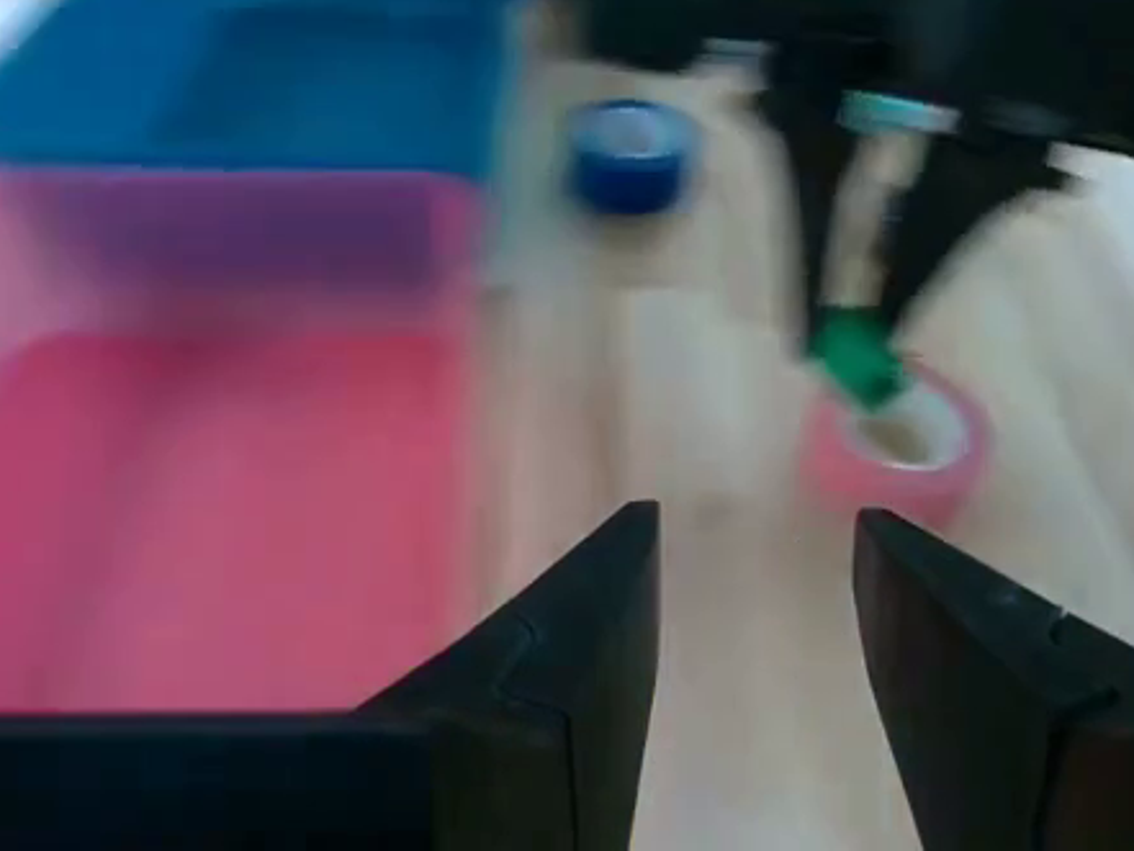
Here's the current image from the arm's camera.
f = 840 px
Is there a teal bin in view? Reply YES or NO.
YES.

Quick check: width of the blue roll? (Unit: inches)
2.3

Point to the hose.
No hose in this image.

